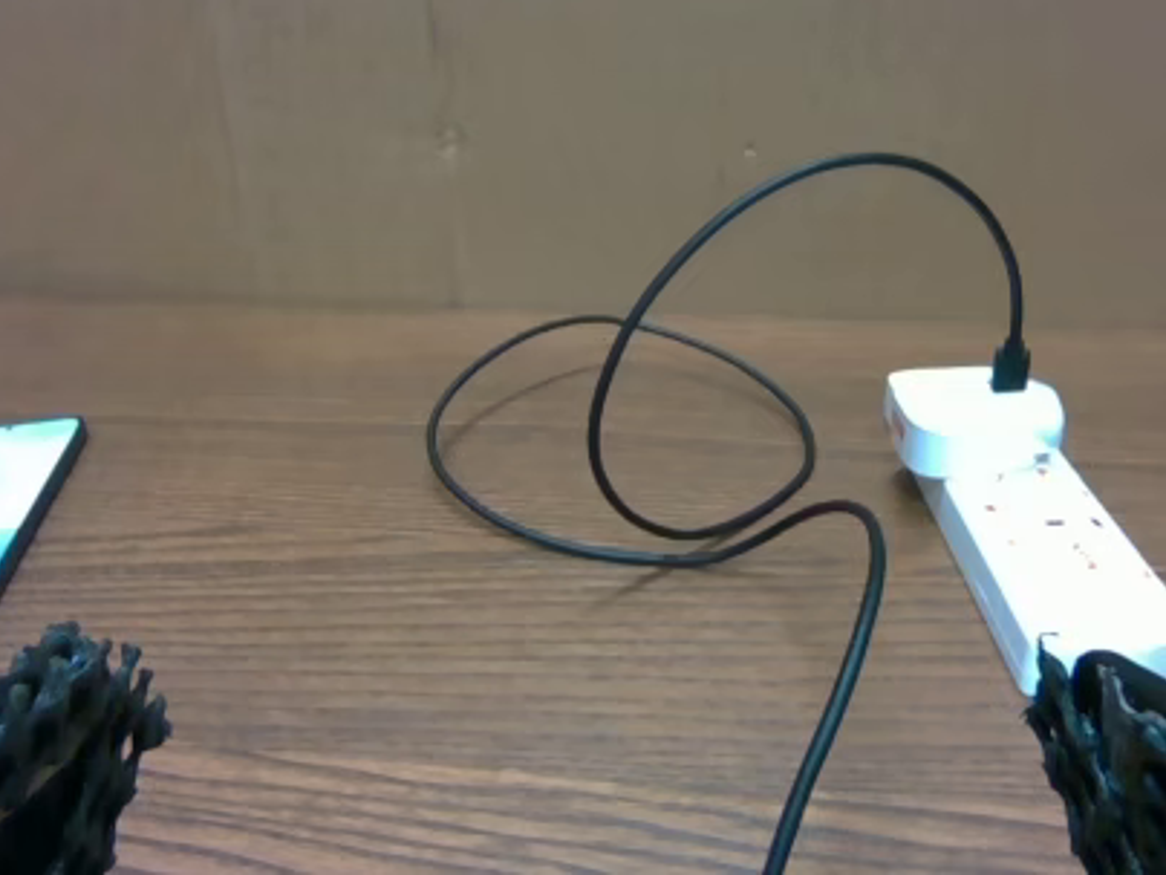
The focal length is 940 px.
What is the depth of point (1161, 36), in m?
0.524
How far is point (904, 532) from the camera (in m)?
0.410
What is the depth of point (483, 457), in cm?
47.5
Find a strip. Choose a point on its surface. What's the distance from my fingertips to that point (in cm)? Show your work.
Where the fingertips would meet: at (606, 694), depth ≈ 9.5 cm
Strip: at (1046, 538), depth ≈ 36.4 cm
Forward = object depth − fingertip depth = 36.4 − 9.5 = 26.9 cm
Right of the fingertips ≈ 17.1 cm
Down from the fingertips ≈ 3.9 cm
Distance = √(forward² + right² + down²) = √(26.9² + 17.1² + 3.9²) = 32.1 cm
